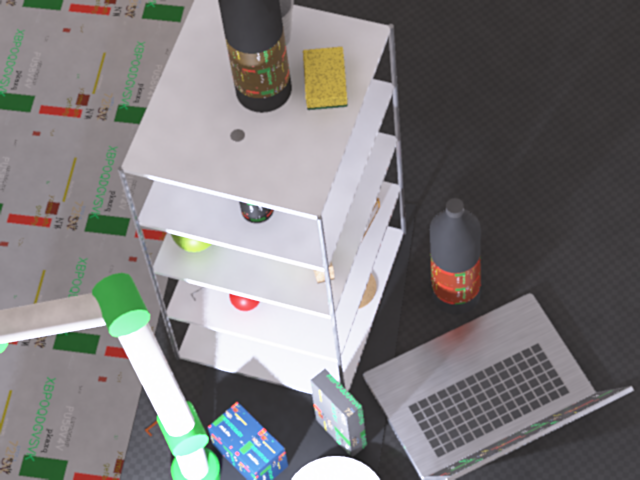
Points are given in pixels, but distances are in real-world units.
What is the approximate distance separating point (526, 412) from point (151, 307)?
3.947 feet

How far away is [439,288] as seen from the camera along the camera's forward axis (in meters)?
3.379

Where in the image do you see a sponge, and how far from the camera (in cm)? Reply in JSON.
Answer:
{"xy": [325, 78], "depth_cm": 289.8}

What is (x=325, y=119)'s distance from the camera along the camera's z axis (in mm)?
2894

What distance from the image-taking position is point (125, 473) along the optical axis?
10.920 ft

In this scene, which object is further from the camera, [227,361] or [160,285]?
[160,285]

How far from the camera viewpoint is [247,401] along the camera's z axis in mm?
3379

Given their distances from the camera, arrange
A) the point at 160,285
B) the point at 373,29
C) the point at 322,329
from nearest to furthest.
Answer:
the point at 373,29
the point at 322,329
the point at 160,285

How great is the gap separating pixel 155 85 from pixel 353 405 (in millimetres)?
1589

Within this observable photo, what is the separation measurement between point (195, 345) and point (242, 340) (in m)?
0.086

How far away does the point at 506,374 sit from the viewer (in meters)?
3.355

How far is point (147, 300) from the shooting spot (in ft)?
13.977

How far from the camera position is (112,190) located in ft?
14.482

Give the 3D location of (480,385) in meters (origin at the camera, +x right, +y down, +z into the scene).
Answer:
(0.284, 0.258, 3.349)

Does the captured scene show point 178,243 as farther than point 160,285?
No

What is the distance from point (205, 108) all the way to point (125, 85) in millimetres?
1677

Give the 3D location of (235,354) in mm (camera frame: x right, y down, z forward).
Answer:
(-153, 207, 3418)

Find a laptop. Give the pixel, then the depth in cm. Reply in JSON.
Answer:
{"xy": [483, 390], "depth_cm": 334.3}

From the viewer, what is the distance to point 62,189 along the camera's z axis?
4.425m
